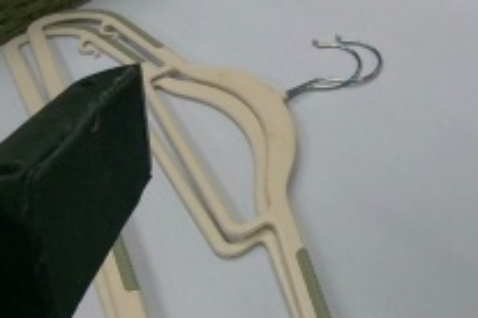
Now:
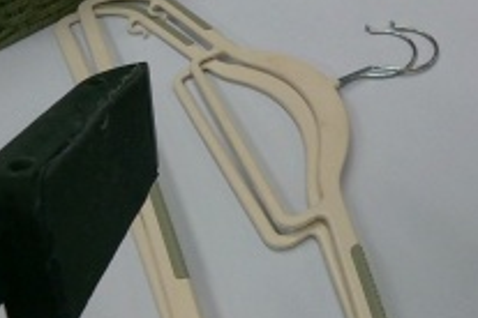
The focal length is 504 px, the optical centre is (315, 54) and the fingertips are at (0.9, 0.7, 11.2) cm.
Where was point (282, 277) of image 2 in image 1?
[231, 284]
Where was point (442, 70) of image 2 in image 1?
[386, 80]
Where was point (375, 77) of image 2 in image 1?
[321, 88]
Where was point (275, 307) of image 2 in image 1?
[224, 313]
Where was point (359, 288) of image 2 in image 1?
[304, 290]
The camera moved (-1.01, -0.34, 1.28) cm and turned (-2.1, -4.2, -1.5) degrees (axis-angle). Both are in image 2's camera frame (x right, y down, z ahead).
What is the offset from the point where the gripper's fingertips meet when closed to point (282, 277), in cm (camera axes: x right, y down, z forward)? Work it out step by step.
Same point in image 1: (231, 284)
Lens distortion: small
Without the rotation = (231, 284) rotated by (2.1, 4.2, 1.5) degrees = (264, 258)
Shift in y = 258 - 277 = -19 px
Pixels from centre = 258 - 54 = 204 px
Depth = (focal length × move down - pixels from centre × move ahead) / shift = (504 × (-0.34) - 204 × 1.28) / (-19) = (-171.36 - 261.12) / (-19) = -432.48 / (-19) = 22.8 cm
Right of the camera = (x - centre x) × depth / focal length = (282 - 315) × 22.8 / 504 = -1.5 cm
Down from the camera = (y - centre y) × depth / focal length = (277 - 54) × 22.8 / 504 = 10.1 cm
Offset = (right, down, depth) - fingertips = (-1.5, 10.1, 22.8) - (0.9, 0.7, 11.2) = (-2.4, 9.4, 11.6) cm
Between the fingers? no
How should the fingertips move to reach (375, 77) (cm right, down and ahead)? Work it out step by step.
Same point in image 1: (321, 88)
Lens distortion: small
Without the rotation = (321, 88) rotated by (2.1, 4.2, 1.5) degrees = (357, 70)
Shift in x = 357 - 375 = -18 px
Pixels from centre = 357 - 315 = 42 px
Depth = (focal length × move right - pixels from centre × move ahead) / shift = (504 × (-1.01) - 42 × 1.28) / (-18) = (-509.04 - 53.76) / (-18) = -562.8 / (-18) = 31.3 cm
Right of the camera = (x - centre x) × depth / focal length = (375 - 315) × 31.3 / 504 = 3.7 cm
Down from the camera = (y - centre y) × depth / focal length = (77 - 54) × 31.3 / 504 = 1.4 cm
Offset = (right, down, depth) - fingertips = (3.7, 1.4, 31.3) - (0.9, 0.7, 11.2) = (2.8, 0.7, 20.1) cm
Between the fingers? no
